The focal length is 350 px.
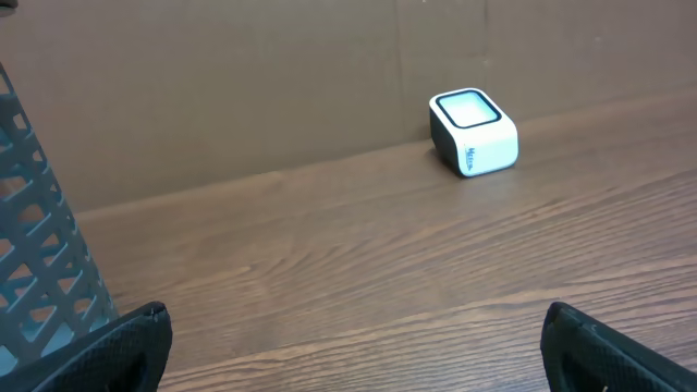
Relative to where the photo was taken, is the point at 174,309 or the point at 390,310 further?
the point at 174,309

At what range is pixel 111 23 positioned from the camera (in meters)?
0.509

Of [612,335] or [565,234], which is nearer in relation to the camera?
[612,335]

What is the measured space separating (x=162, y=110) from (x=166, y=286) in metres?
0.316

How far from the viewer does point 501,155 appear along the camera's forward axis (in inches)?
19.09

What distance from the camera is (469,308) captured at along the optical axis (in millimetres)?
301

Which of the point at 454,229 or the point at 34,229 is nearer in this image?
the point at 34,229

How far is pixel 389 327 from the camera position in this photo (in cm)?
29.8

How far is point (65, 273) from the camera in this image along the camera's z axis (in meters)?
0.227

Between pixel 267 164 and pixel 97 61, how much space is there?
29.7 cm

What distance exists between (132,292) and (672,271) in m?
0.531

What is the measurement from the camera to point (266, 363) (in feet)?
0.943

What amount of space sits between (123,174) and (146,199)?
6.3cm

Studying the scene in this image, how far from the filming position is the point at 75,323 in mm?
226

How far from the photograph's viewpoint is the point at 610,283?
0.298m

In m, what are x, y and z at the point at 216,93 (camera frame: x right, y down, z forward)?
(-0.216, -0.168, 0.569)

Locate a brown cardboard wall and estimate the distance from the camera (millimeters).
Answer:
(272,76), 566 millimeters

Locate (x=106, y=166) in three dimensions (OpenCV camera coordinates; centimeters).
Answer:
(-42.2, -5.4, 60.7)
